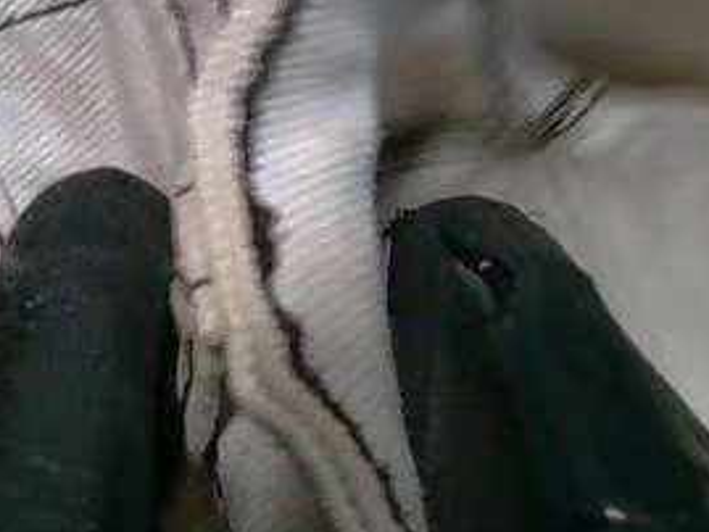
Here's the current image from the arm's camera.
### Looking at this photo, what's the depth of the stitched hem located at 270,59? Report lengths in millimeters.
approximately 80 millimeters

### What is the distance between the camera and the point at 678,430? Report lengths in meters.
approximately 0.074 meters

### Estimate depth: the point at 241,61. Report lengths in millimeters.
approximately 79 millimeters

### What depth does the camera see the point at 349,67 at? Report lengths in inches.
approximately 3.3 inches

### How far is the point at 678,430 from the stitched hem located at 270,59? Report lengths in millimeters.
approximately 38 millimeters

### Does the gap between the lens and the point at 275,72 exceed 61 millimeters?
yep

